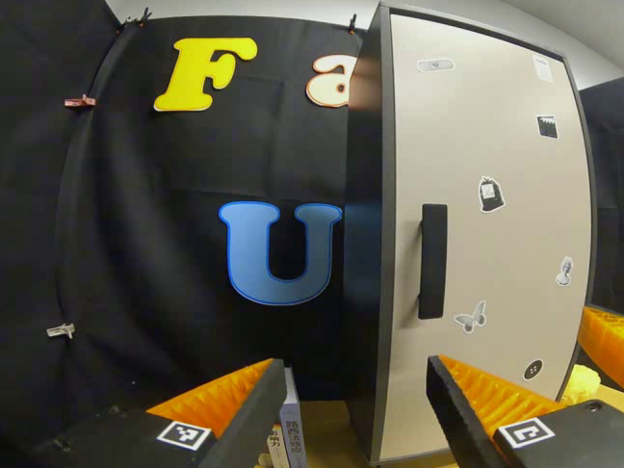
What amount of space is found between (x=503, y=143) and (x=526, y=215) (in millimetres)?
122

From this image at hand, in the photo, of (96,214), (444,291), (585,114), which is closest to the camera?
(444,291)

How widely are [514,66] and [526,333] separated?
498mm

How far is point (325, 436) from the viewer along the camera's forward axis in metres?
0.606

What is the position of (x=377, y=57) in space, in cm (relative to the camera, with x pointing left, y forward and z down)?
(-9.0, 38.0, -29.8)

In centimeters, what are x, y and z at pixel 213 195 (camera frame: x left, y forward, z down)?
(26.8, 79.6, -11.2)

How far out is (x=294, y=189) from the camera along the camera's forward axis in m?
0.831

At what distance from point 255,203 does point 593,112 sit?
4.965 feet

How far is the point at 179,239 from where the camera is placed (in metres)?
0.778

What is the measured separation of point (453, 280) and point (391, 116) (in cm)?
25.3

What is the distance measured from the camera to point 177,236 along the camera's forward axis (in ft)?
2.551

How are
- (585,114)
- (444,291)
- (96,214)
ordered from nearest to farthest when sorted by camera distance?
(444,291) < (96,214) < (585,114)

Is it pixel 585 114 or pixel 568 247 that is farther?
pixel 585 114

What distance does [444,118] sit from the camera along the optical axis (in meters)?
0.355

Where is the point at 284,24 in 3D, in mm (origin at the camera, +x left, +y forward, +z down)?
(130, 872, -851)

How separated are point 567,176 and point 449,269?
282mm

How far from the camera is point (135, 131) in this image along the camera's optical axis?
766 mm

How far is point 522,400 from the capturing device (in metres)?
0.083

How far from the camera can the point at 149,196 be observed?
2.516 feet

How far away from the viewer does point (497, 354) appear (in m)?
0.364

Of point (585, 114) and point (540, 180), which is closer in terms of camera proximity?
point (540, 180)

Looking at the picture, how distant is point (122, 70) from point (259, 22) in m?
0.523
